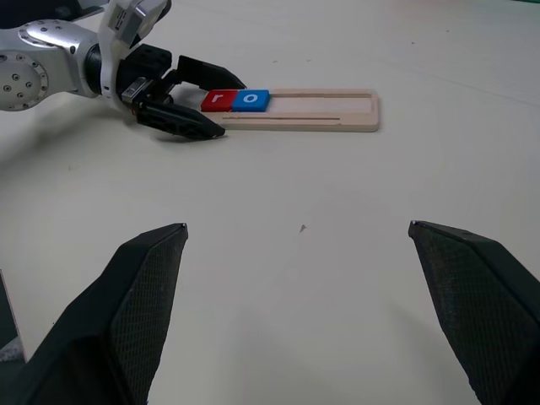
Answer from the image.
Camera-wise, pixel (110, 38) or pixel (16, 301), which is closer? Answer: pixel (16, 301)
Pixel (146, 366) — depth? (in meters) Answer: 0.070m
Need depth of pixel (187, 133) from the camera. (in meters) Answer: 0.295m
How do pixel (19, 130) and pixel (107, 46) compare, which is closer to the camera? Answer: pixel (107, 46)
